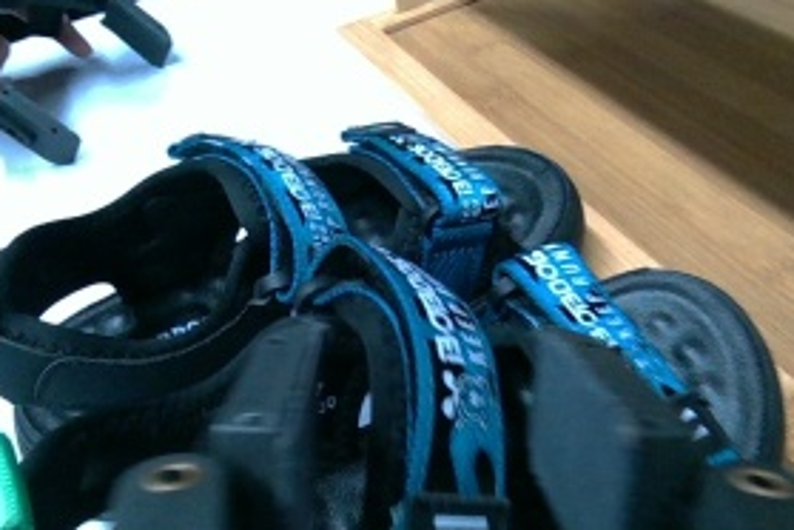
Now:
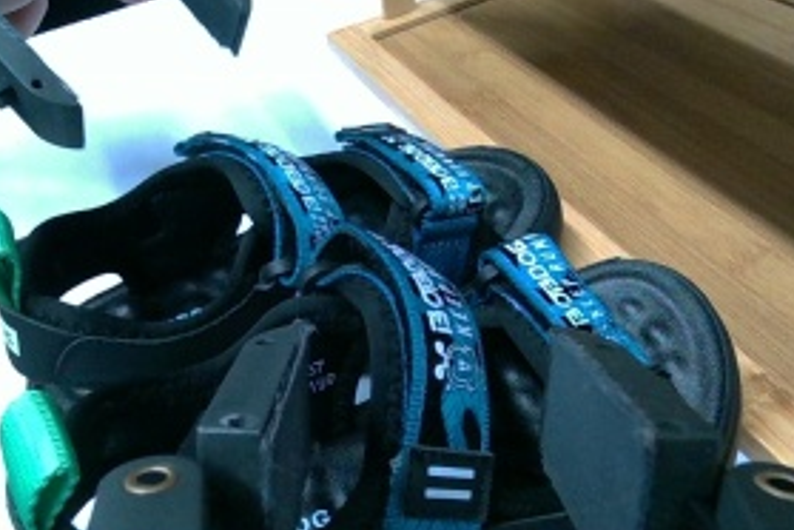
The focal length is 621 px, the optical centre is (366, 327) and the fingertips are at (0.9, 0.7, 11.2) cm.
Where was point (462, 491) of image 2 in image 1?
out of view
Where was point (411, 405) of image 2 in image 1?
[416, 445]
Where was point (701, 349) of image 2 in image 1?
[740, 370]
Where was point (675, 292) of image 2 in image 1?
[710, 305]
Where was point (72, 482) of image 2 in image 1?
out of view
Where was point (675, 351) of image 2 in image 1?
[711, 373]
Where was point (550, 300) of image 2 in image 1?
[573, 318]
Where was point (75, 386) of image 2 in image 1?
[60, 407]
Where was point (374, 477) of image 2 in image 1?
[373, 526]
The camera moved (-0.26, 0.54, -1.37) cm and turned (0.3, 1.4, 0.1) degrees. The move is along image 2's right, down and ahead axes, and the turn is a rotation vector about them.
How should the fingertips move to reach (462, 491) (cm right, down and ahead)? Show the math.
Same point in image 1: out of view, so can't triangulate
Depth by eye ≈ 11.3 cm
Right of the camera = (x - centre x) × depth / focal length = (462 - 366) × 11.3 / 621 = 1.7 cm
Down from the camera = (y - centre y) × depth / focal length = (491 - 327) × 11.3 / 621 = 3.0 cm
Offset = (right, down, depth) - fingertips = (1.7, 3.0, 11.3) - (0.9, 0.7, 11.2) = (0.8, 2.3, 0.1) cm
Would closing now pinch that exact spot? no
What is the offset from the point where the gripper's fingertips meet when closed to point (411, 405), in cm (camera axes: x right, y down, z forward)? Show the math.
Same point in image 1: (416, 445)
Lens distortion: small
Corrected for the turn = (416, 445) rotated by (-0.3, -1.4, -0.1) degrees = (401, 448)
Disparity in y = 448 - 405 = 43 px
Pixels from centre = 448 - 327 = 121 px
Depth = (focal length × move down - pixels from centre × move ahead) / disparity = (621 × 0.54 - 121 × (-1.37)) / 43 = (335.34 - (-165.77)) / 43 = 501.11 / 43 = 11.7 cm
Right of the camera = (x - centre x) × depth / focal length = (411 - 366) × 11.7 / 621 = 0.8 cm
Down from the camera = (y - centre y) × depth / focal length = (405 - 327) × 11.7 / 621 = 1.5 cm
Offset = (right, down, depth) - fingertips = (0.8, 1.5, 11.7) - (0.9, 0.7, 11.2) = (-0.1, 0.8, 0.5) cm
Would closing now pinch that exact spot? yes
